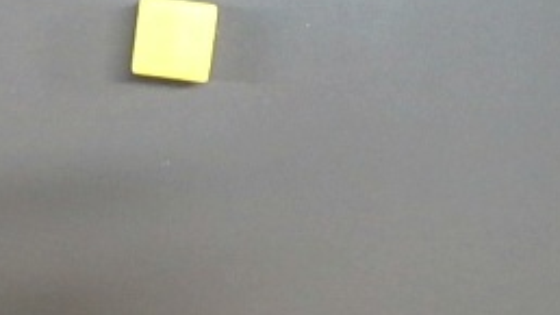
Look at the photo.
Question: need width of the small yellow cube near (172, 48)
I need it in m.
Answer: 0.050 m

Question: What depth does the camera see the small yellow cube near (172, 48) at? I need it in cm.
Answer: 55.3 cm

